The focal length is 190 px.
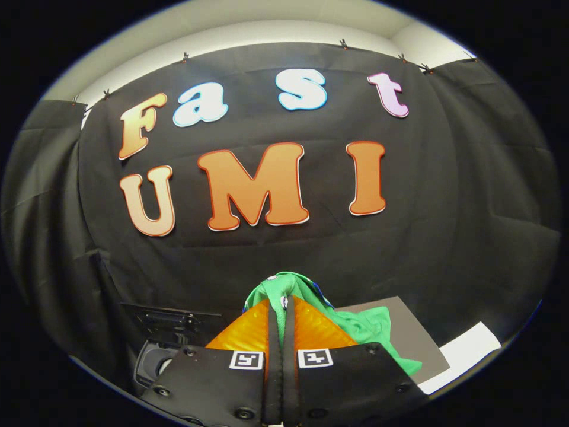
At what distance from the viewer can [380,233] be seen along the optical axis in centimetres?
67.9

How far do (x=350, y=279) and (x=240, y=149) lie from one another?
0.711 m

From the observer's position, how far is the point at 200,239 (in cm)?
65.4

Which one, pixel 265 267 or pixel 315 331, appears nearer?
pixel 315 331

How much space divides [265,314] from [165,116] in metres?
0.820

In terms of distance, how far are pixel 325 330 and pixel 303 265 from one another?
623 millimetres

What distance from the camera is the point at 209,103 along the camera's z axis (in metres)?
0.549

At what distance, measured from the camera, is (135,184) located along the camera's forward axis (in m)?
0.595

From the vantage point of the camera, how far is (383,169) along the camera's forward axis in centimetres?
62.2

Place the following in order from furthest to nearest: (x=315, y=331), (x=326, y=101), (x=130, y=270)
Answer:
(x=130, y=270) → (x=326, y=101) → (x=315, y=331)

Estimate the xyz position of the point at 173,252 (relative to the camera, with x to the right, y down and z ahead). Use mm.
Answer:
(-447, 182, 664)

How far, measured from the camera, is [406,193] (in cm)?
64.4

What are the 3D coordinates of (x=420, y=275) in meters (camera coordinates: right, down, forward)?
(0.701, 0.360, 0.742)

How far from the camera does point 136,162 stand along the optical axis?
579 millimetres

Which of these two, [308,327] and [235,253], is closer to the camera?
[308,327]

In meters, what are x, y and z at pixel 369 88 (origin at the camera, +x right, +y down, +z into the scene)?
(0.346, -0.584, 0.544)

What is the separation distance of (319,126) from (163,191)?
62.1 centimetres

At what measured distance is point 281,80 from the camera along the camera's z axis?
0.538 metres

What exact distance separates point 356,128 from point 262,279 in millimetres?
736

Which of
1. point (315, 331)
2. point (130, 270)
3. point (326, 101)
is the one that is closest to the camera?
point (315, 331)

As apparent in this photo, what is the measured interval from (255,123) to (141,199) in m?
0.559

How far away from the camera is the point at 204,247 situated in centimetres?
66.2

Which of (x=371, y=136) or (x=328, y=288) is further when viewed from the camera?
(x=328, y=288)
